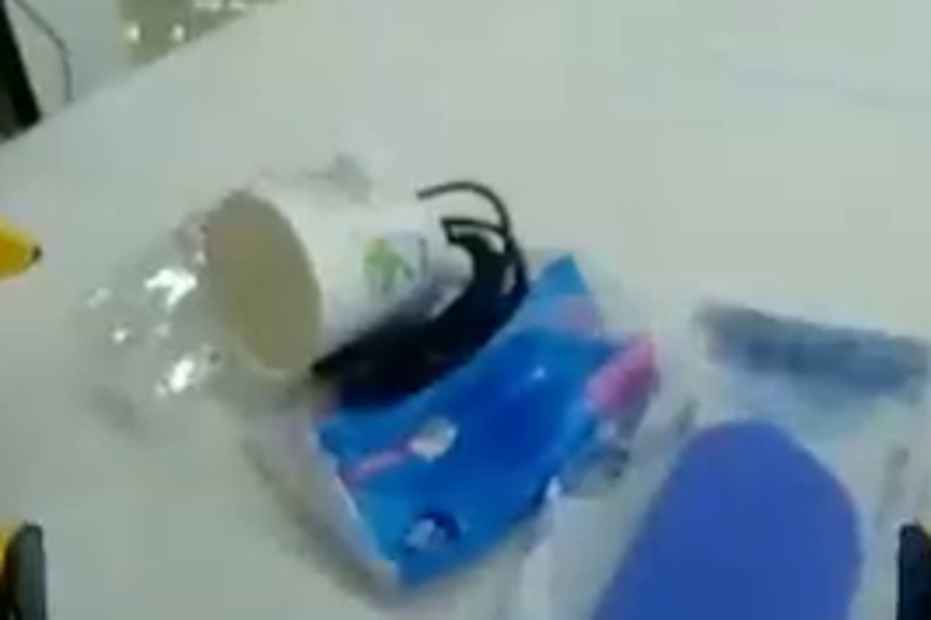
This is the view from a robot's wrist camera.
1. Suppose the fingers open to 2.8 centimeters. Is the white paper cup narrow enough to slip between them?
1: No
2: Yes
1
2. Relative to the white paper cup at pixel x=320, y=260, how far left/right, up/down and forward/back is the small blue packet at pixel x=421, y=485, using the camera's directions?
1: right by 3.5 centimeters; up by 7.6 centimeters; back by 1.1 centimeters
2: left by 3.5 centimeters; down by 7.6 centimeters; back by 1.1 centimeters
3: right by 3.5 centimeters; down by 7.6 centimeters; back by 1.1 centimeters
4: left by 3.5 centimeters; up by 7.6 centimeters; back by 1.1 centimeters
3
